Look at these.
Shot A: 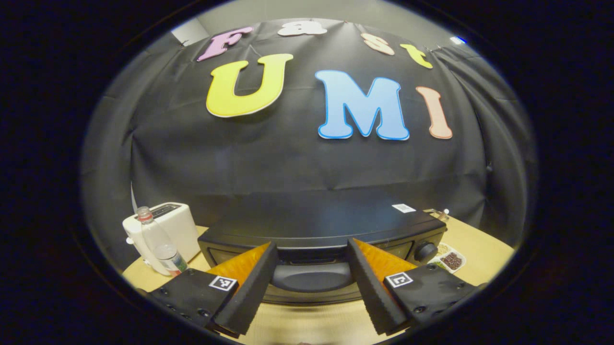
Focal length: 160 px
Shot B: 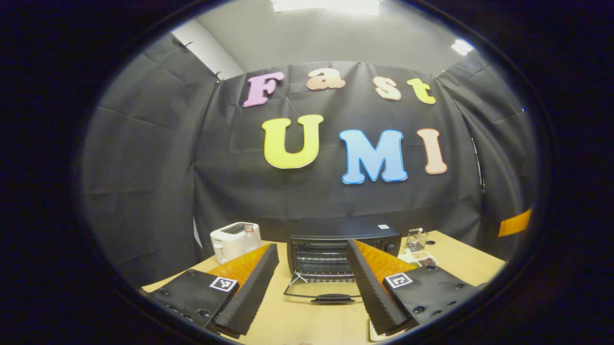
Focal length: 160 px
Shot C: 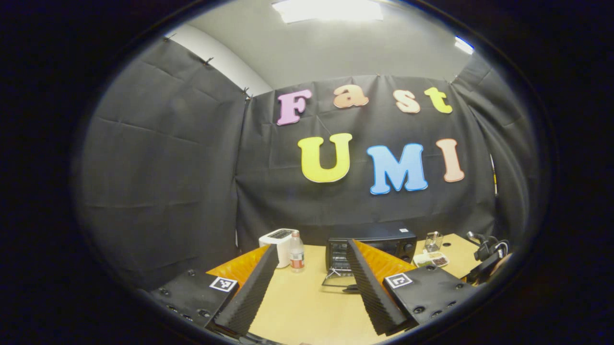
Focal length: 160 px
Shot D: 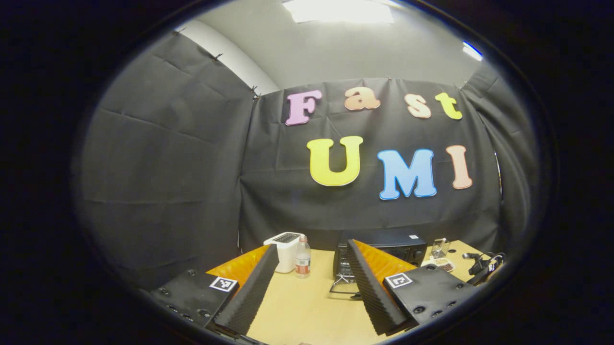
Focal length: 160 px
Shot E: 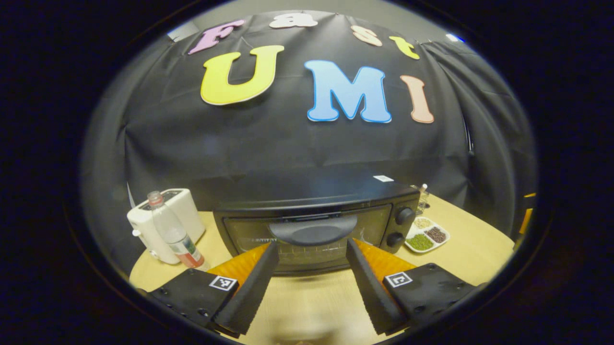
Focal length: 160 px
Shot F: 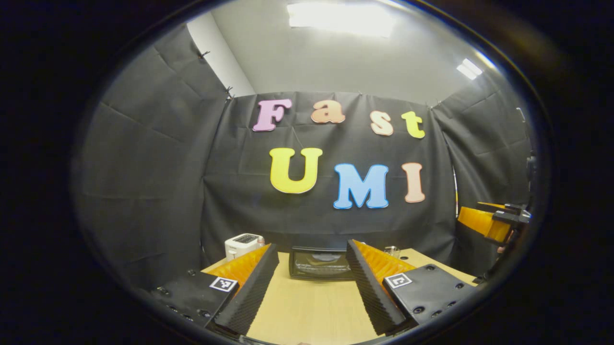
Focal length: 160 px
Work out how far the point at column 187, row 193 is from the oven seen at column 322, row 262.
Roughly 36.0 inches.
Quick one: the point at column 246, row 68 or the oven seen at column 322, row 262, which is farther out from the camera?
The point at column 246, row 68.
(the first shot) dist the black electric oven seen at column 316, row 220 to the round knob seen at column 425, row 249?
Roughly 6.6 inches.
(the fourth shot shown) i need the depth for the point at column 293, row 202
Roughly 36.8 inches.
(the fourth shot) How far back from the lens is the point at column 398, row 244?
Roughly 16.4 inches.
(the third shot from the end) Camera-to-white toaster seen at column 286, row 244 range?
Roughly 22.8 inches.
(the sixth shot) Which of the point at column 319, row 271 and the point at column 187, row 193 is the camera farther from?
The point at column 187, row 193.
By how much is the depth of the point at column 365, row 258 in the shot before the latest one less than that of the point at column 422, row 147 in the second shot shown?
22.9 inches.
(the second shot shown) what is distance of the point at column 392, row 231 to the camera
Roughly 15.4 inches.
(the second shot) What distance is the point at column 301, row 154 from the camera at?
Roughly 30.5 inches.
